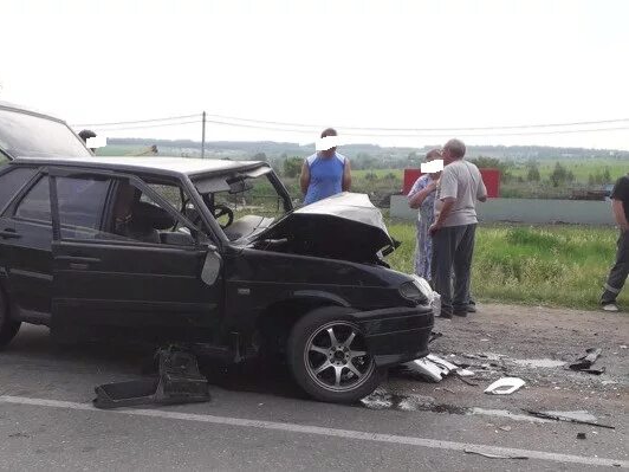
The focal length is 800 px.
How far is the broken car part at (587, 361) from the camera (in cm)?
635.2
